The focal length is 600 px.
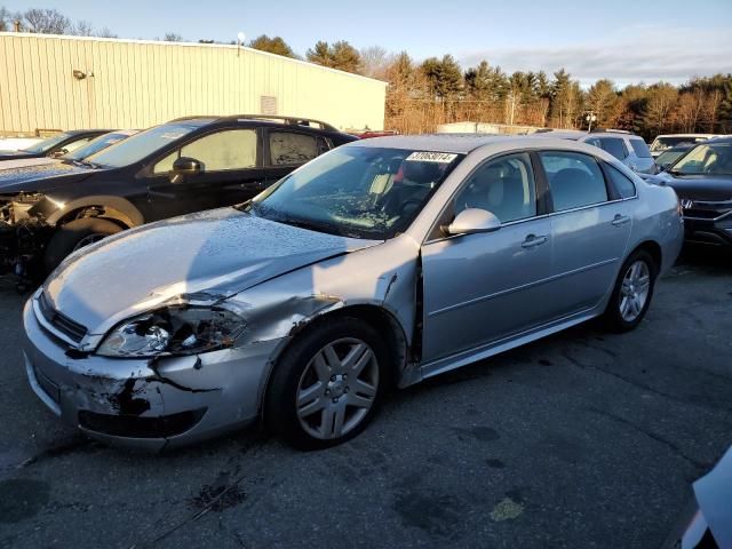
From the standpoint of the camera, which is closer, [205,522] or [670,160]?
[205,522]

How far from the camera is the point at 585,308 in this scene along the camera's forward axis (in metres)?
4.38

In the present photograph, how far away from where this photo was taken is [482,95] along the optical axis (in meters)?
79.4

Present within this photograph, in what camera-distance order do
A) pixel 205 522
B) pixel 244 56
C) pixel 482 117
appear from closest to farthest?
1. pixel 205 522
2. pixel 244 56
3. pixel 482 117

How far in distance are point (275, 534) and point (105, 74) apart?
2780cm

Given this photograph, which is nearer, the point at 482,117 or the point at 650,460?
the point at 650,460

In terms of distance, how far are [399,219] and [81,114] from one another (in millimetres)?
26634

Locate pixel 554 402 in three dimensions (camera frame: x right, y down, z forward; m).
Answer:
(1.13, 0.77, 3.60)

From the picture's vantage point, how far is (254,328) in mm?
2613

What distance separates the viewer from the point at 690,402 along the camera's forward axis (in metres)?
3.67

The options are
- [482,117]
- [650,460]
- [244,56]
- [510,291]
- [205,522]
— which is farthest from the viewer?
[482,117]

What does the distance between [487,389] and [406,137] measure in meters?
1.88

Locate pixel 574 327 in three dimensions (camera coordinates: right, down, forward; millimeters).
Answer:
(1740, 443, 4992)

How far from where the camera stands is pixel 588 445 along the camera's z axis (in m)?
3.11

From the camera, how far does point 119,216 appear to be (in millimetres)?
5422

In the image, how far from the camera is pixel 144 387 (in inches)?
97.3

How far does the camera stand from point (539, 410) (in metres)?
3.48

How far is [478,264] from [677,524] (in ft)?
6.74

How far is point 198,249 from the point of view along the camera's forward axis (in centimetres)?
308

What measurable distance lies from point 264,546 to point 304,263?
4.07 feet

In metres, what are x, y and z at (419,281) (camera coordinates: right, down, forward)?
(0.28, 0.04, 3.18)

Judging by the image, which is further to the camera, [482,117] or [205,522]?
[482,117]

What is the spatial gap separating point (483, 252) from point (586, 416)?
3.64 ft
